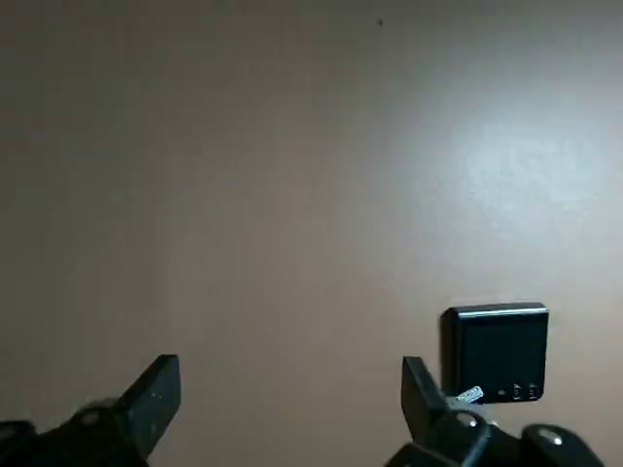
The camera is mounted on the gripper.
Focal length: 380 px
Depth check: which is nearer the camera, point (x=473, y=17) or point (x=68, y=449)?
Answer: point (x=68, y=449)
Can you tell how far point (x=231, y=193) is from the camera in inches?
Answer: about 12.6 in
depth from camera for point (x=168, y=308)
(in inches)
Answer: about 13.3 in
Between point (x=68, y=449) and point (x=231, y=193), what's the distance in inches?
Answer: about 9.9 in
